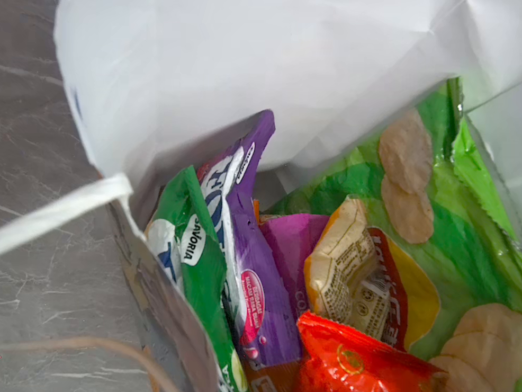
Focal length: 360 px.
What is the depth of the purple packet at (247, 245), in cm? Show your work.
Real size ≈ 10.8 cm
Edges: (235, 143), (262, 367)
Size in pixels = √((262 − 235)² + (367 − 143)²) = 226 px
Distance from the camera = focal length × real size / size in pixels = 360 × 10.8 / 226 = 17.2 cm
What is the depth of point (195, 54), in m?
0.14
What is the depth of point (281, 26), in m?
0.14
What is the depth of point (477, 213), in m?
0.16
